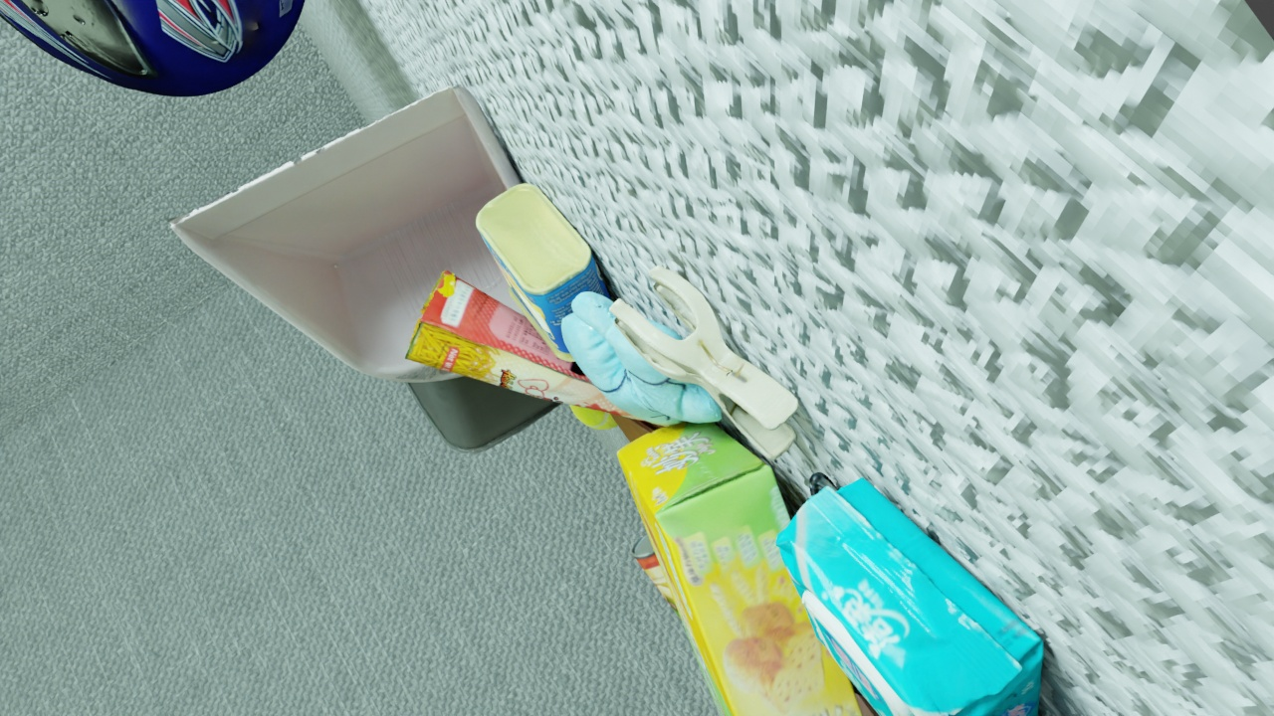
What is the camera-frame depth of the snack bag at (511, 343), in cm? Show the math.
Edge pixels: (409, 342), (628, 415)
True span across the view: about 18.0 cm
Span in pixels = sqrt((628 - 409)^2 + (415 - 342)^2) = 231 px
Focal length: about 910 px
Distance = focal length * true span / span in pixels = 910 * 18.0 / 231 = 70.9 cm
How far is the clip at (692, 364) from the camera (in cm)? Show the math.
Edge pixels: (649, 272), (795, 433)
True span across the view: about 9.7 cm
Span in pixels = sqrt((795 - 649)^2 + (433 - 272)^2) = 217 px
Distance = focal length * true span / span in pixels = 910 * 9.7 / 217 = 40.7 cm
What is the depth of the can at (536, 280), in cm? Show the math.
Edge pixels: (480, 209), (574, 359)
True span across the view: about 12.4 cm
Span in pixels = sqrt((574 - 480)^2 + (359 - 209)^2) = 177 px
Distance = focal length * true span / span in pixels = 910 * 12.4 / 177 = 63.8 cm
